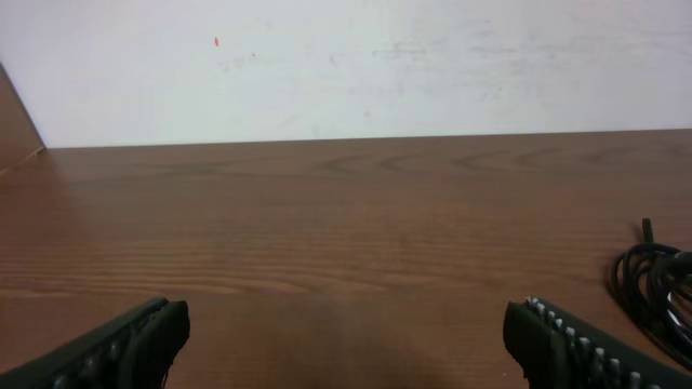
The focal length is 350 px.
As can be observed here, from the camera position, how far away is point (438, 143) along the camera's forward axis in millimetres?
584

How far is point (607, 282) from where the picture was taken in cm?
31.6

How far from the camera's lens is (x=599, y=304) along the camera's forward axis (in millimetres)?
295

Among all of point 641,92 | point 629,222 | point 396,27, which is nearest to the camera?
point 629,222

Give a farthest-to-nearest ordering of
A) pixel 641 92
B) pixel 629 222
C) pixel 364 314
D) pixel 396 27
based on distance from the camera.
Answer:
pixel 641 92, pixel 396 27, pixel 629 222, pixel 364 314

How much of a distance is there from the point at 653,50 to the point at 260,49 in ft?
1.996

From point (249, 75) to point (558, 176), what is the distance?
480 mm

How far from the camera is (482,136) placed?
1.970 ft

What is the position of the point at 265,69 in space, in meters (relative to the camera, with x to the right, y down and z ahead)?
(-0.131, -0.196, 0.548)

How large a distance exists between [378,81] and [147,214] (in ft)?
1.257

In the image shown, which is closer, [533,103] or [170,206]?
[170,206]

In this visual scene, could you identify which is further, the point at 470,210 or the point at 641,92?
the point at 641,92

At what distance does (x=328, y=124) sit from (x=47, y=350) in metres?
0.452

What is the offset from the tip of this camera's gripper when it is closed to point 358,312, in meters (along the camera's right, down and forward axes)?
(0.009, 0.066, 0.201)

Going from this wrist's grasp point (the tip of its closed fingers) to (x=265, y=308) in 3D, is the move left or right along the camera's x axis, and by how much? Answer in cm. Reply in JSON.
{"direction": "left", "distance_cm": 7.1}

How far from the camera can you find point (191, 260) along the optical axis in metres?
0.359

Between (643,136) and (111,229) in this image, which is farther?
(643,136)

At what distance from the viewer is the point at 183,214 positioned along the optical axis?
16.96 inches

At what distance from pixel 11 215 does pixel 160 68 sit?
281 mm

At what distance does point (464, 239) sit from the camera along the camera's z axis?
374 mm

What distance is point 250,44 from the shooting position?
52.9 cm

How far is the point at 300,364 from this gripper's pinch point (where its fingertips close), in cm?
19.0

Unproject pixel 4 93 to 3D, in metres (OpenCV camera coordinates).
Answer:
(-0.543, -0.160, 0.550)

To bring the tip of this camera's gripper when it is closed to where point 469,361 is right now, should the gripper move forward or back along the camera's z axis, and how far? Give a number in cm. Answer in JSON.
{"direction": "forward", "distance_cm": 16.1}

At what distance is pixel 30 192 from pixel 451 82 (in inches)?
25.24

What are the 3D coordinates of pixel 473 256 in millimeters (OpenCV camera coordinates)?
(124, 62, 350)

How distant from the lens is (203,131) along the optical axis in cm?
60.0
